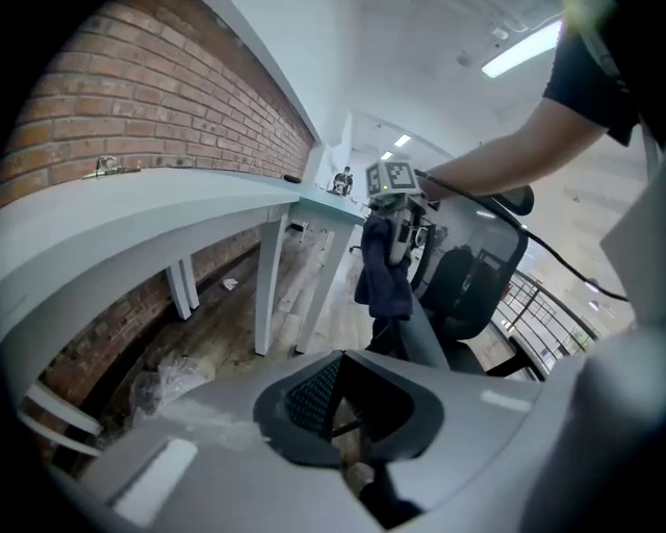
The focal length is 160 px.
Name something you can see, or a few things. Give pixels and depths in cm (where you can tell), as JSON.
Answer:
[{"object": "white desk", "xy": [157, 208]}, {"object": "office chair", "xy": [474, 275], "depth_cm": 47.7}]

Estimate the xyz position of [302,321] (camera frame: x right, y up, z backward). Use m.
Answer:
(-0.255, -0.322, -1.025)

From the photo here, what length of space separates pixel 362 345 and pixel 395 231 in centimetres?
93.0

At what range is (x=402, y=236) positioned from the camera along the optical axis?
0.281 m

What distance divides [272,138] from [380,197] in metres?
1.369

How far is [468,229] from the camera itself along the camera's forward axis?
0.453 meters

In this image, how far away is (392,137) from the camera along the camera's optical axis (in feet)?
11.335

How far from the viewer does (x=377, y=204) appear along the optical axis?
0.287 m

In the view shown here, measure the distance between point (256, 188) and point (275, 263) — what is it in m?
0.256

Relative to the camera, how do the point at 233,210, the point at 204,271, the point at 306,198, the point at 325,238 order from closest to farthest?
the point at 233,210 → the point at 306,198 → the point at 204,271 → the point at 325,238

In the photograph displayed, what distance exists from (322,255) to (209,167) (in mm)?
1559

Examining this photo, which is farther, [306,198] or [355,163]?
[355,163]

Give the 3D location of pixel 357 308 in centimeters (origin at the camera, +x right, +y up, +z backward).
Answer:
(15.3, -30.7, -135.0)

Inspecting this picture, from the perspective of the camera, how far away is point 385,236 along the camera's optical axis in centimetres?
28.7

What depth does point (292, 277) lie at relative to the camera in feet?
4.656

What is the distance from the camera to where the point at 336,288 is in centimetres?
150.5

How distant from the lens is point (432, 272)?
48.8 centimetres

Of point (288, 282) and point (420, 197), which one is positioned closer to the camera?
point (420, 197)
